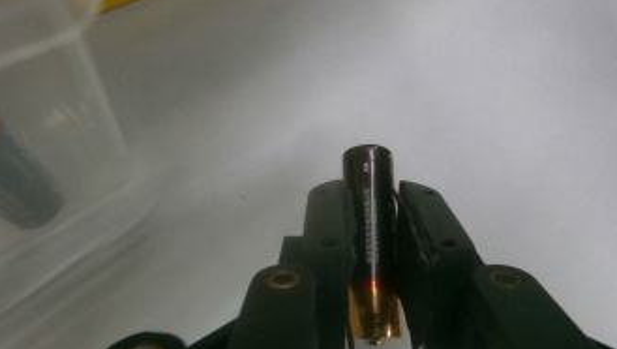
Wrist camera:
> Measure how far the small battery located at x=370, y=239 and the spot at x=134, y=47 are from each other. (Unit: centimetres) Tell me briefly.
roughly 11.3 centimeters
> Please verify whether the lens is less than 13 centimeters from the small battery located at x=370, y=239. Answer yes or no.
Yes
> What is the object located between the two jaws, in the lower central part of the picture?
A cylindrical battery
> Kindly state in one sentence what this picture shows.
The picture shows a black gripper grasping a battery over a whitish surface, with a translucent plastic container at the left.
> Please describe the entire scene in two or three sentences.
A black two-jawed gripper holds a cylindrical battery, dark with a copper-coloured end, above a plain whitish surface. At the left is a translucent plastic container with a dark, rounded object inside it. A small piece of something yellow is visible at the top left edge.
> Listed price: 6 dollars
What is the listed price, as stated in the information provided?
6 dollars
